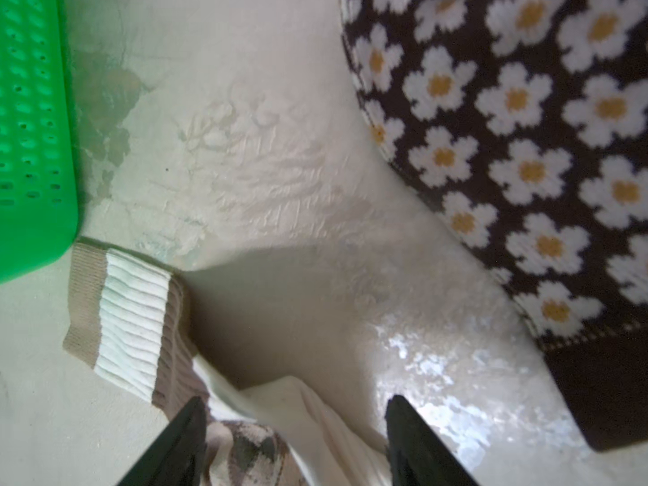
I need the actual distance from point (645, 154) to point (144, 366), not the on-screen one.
About 23.3 cm.
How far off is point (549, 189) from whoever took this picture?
About 10.7 cm.
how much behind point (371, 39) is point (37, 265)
About 4.9 cm.
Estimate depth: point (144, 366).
About 16.9 cm.
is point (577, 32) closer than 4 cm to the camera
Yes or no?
No.
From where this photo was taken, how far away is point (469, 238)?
About 11.4 cm.
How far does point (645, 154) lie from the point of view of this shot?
About 10.1 cm.
